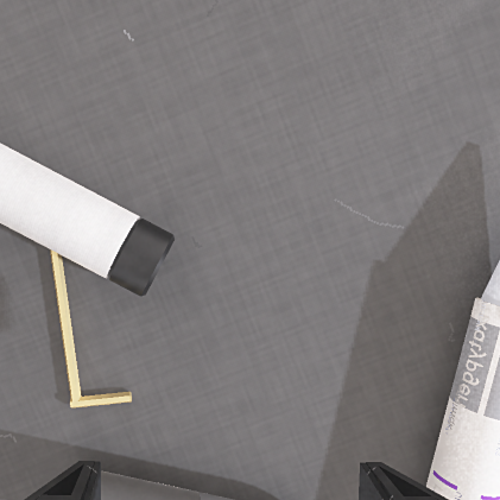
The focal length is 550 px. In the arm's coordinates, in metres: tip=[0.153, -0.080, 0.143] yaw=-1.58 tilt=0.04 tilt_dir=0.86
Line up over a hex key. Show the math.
Hex key: pixel (70, 347)
Spot straight below the gripper: (220, 402)
Offset right in the image ≈ -0.043 m
Offset up in the image ≈ 0.018 m
Image right, in the arm's axes = (cos(yaw), sin(yaw)) = (cos(-1.58), sin(-1.58)) = (-0.009, -1.000)
Image up, in the arm's axes = (-sin(yaw), cos(yaw)) = (1.000, -0.009)
Move = offset right * image right + offset up * image up = -0.043 * (-0.009, -1.000) + 0.018 * (1.000, -0.009) = (0.018, 0.043) m
New position = tip + move = (0.153, -0.080) + (0.018, 0.043) = (0.171, -0.037) m
Distance to move = sqrt(0.018^2 + 0.043^2) = 0.047 m
Lined up before the move (within 0.02 m)? 0.047 >= 0.02, so no
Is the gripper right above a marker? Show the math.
Marker: pixel (498, 366)
Spot straight below the gripper: (220, 402)
Offset right in the image ≈ 0.070 m
Offset up in the image ≈ 0.018 m
Image right, in the arm's axes = (cos(yaw), sin(yaw)) = (cos(-1.58), sin(-1.58)) = (-0.009, -1.000)
Image up, in the arm's axes = (-sin(yaw), cos(yaw)) = (1.000, -0.009)
Move = offset right * image right + offset up * image up = 0.070 * (-0.009, -1.000) + 0.018 * (1.000, -0.009) = (0.017, -0.070) m
New position = tip + move = (0.153, -0.080) + (0.017, -0.070) = (0.170, -0.150) m
Distance to move = sqrt(0.017^2 + (-0.070)^2) = 0.072 m
Lined up (within 0.02 m)? 0.072 >= 0.02, so no
